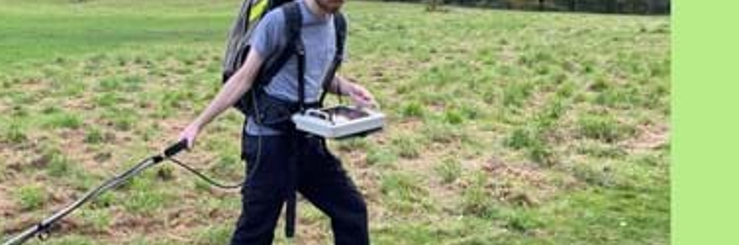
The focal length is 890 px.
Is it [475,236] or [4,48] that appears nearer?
[475,236]

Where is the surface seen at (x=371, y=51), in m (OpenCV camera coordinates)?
(0.05, -1.72, 22.02)

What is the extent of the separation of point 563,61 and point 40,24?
73.4 ft

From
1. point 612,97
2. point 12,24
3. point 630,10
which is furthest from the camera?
point 630,10

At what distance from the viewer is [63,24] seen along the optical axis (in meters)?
34.0

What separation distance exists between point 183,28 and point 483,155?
24.2 meters

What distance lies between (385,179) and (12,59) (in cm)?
1444

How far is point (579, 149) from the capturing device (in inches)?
413

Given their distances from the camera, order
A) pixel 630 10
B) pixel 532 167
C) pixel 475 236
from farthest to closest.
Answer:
pixel 630 10 > pixel 532 167 > pixel 475 236

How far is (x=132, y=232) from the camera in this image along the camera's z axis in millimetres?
6850

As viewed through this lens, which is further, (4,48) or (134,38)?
(134,38)

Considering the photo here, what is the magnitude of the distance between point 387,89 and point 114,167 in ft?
23.8

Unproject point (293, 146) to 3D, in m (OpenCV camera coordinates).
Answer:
(-0.40, 0.13, 4.71)

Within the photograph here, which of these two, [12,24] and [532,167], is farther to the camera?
[12,24]

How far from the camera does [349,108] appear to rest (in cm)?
478

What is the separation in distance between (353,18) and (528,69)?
18.3m

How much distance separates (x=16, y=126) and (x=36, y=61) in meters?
9.47

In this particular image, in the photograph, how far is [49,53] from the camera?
860 inches

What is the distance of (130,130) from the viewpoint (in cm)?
1143

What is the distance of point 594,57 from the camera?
65.8 ft

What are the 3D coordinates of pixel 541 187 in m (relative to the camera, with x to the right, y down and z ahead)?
(1.57, 0.60, 8.78)

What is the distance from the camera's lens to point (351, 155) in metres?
9.80

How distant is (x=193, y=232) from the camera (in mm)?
6913
